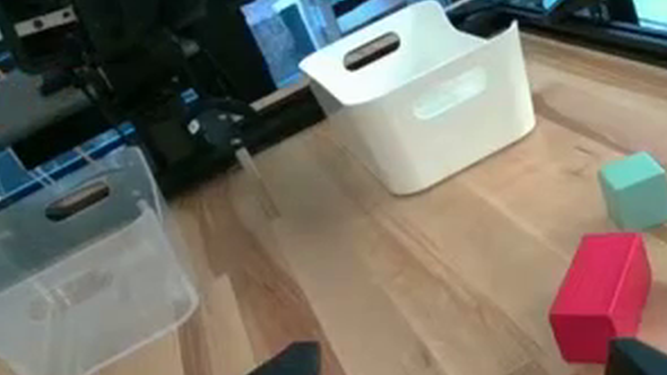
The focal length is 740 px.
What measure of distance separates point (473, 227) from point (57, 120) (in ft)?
2.61

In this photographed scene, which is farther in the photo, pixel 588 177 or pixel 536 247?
pixel 588 177

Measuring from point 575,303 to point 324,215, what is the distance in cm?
28.5

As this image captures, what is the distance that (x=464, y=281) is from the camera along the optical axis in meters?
0.42

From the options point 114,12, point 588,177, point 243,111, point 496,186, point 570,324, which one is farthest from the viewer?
point 243,111

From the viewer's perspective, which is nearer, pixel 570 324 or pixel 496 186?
pixel 570 324

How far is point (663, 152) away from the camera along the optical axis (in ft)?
1.47

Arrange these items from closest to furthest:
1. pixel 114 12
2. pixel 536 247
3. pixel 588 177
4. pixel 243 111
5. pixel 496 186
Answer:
pixel 536 247 → pixel 588 177 → pixel 496 186 → pixel 114 12 → pixel 243 111

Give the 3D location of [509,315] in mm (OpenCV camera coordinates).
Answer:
(93, 67, 373)

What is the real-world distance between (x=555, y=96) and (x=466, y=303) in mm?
261

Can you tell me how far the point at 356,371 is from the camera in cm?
38.7

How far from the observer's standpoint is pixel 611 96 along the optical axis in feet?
1.80

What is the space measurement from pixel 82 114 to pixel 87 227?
1.502ft

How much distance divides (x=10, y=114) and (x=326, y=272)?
0.86 m

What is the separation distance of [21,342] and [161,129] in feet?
0.98

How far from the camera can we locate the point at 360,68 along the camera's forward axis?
694 millimetres

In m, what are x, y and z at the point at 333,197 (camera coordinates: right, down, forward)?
(0.002, 0.009, 0.597)

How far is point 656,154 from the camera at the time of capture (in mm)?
448

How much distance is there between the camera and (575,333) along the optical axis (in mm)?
314

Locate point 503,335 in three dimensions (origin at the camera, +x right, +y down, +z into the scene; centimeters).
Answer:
(8.7, 7.6, 36.2)

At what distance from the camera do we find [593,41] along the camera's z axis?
64.7cm

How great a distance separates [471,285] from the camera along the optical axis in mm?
411
